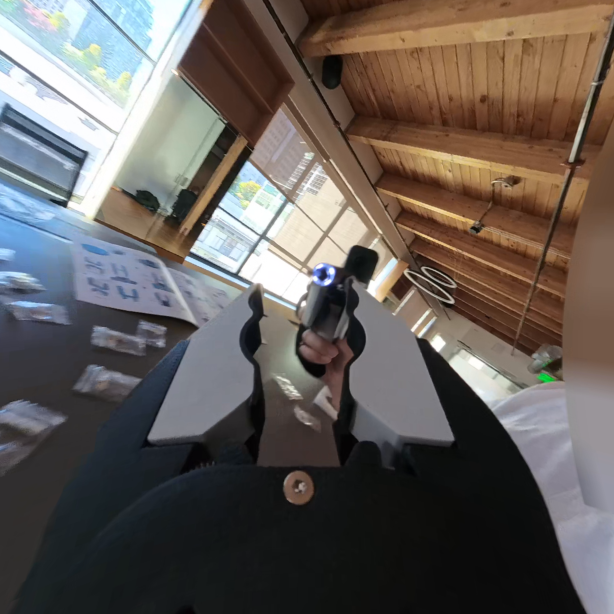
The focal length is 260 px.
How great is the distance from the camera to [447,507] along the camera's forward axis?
1.86 inches

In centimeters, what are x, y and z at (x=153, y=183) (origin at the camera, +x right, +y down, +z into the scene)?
(-154.3, -125.3, 261.5)

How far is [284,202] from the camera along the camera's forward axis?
430.8 centimetres

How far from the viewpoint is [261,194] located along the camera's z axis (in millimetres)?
4004

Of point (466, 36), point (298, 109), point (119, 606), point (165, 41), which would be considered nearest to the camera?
point (119, 606)

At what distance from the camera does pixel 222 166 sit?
2.875 metres

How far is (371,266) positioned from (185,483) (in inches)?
13.81

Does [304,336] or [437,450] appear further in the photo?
[304,336]

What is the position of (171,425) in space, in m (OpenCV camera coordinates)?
(-0.034, 0.030, 0.065)

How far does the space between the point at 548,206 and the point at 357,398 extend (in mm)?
4212

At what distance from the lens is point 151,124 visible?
237.1cm

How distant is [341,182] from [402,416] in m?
5.045

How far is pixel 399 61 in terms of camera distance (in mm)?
2615

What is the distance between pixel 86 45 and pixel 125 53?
0.977ft

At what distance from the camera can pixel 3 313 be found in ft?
0.945

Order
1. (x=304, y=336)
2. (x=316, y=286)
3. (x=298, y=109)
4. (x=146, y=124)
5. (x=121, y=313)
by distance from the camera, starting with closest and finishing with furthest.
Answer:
(x=316, y=286)
(x=304, y=336)
(x=121, y=313)
(x=146, y=124)
(x=298, y=109)

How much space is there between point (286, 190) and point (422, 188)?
222.3 centimetres

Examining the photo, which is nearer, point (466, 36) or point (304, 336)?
point (304, 336)

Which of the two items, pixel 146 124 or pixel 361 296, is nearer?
pixel 361 296

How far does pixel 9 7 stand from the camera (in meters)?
2.012

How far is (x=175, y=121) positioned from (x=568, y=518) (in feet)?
10.816

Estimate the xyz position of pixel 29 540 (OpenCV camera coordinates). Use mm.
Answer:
(-176, 149, 165)

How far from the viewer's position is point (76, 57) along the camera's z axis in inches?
91.38
